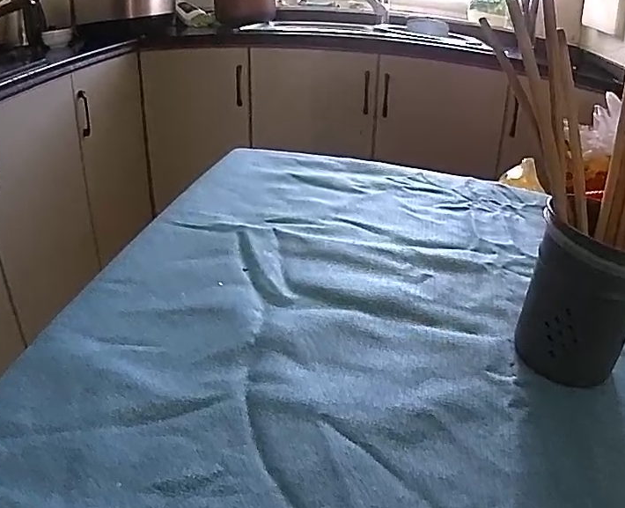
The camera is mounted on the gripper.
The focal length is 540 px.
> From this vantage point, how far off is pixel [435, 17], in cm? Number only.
192.1
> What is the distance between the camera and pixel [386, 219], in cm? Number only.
50.7
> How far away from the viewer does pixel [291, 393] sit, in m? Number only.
0.295
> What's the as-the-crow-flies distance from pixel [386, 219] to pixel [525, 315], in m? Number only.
0.200
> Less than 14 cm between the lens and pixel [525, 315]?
no
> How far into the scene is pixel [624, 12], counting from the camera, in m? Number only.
1.302
